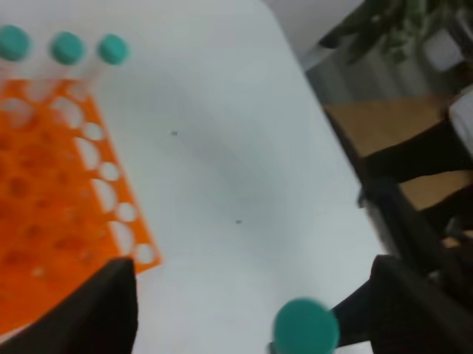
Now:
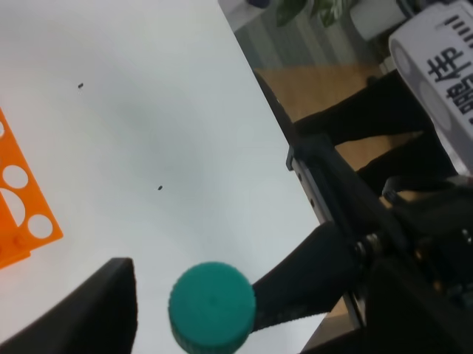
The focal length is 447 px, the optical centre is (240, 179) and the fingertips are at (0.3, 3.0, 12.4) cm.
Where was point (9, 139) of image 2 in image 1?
[123, 180]
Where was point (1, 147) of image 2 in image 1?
[117, 187]
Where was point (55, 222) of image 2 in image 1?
[157, 250]
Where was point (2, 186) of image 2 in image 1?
[117, 220]
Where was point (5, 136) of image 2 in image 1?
[120, 178]
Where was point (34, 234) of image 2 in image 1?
[140, 260]
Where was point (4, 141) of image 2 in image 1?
[119, 182]
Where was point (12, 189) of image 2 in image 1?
[124, 222]
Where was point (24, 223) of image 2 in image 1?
[132, 250]
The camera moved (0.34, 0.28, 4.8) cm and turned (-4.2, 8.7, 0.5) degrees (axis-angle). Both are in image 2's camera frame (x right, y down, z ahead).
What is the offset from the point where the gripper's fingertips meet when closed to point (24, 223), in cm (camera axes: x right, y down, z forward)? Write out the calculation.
Same point in image 1: (132, 250)
Lens distortion: small
Without the rotation = (132, 250) rotated by (4.2, -8.7, -0.5) degrees = (59, 221)
Disparity in x = 59 − 24 = 35 px
Pixels from centre = 59 − 240 = -181 px
Depth = (focal length × move right − pixels from centre × move ahead) ÷ disparity = (447 × 0.34 − (-181) × 4.8) ÷ 35 = (151.98 − (-868.8)) ÷ 35 = 1020.78 ÷ 35 = 29.2 cm
Right of the camera ≈ -13.9 cm
Down from the camera ≈ 2.8 cm
From the fingertips = (right, down, depth) − fingertips = (-13.9, 2.8, 29.2) − (0.3, 3.0, 12.4) = (-14.2, -0.2, 16.8) cm
Would closing now pinch that exact spot? no
